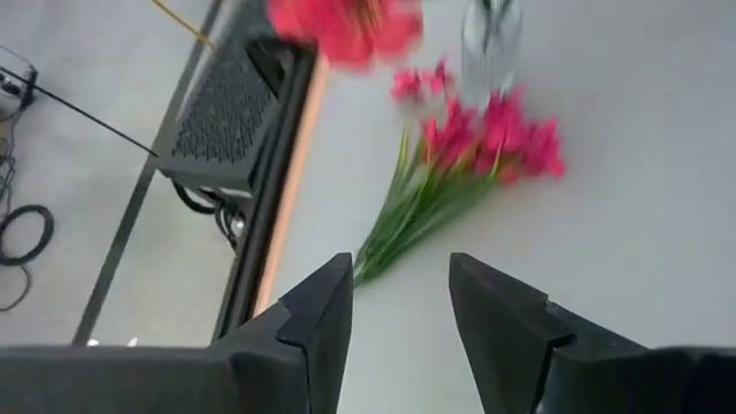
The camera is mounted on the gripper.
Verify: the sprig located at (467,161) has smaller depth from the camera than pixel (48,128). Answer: Yes
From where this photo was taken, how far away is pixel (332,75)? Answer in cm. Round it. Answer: 38 cm
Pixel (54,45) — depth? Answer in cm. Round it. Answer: 217 cm
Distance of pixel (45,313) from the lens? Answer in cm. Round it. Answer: 144 cm
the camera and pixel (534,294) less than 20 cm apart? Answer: Yes
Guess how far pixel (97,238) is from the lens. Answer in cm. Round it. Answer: 153 cm
